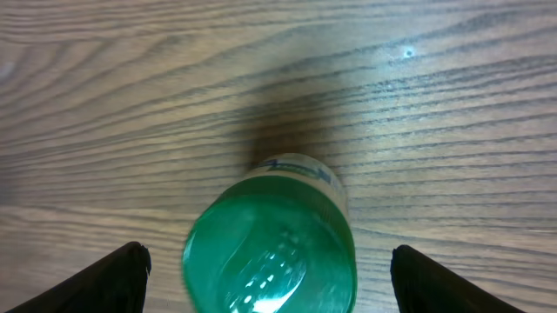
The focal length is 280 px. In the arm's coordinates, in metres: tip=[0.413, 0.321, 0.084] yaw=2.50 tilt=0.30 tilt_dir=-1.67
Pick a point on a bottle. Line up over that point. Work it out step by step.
Bottle: pixel (270, 259)
Where the gripper would land: (275, 258)
Error right in the picture ≈ -0.001 m
Error up in the picture ≈ 0.001 m
Picture right, in the arm's axes = (cos(yaw), sin(yaw)) = (cos(2.50), sin(2.50)) = (-0.801, 0.598)
Picture up, in the arm's axes = (-sin(yaw), cos(yaw)) = (-0.598, -0.801)
Move = error right * picture right + error up * picture up = -0.001 * (-0.801, 0.598) + 0.001 * (-0.598, -0.801) = (0.000, -0.001) m
Goal = tip + move = (0.413, 0.321) + (0.000, -0.001) = (0.413, 0.320) m
Length of the move = sqrt(0.000^2 + (-0.001)^2) = 0.001 m
Lined up before moving (within 0.02 m)? 0.001 < 0.02, so yes
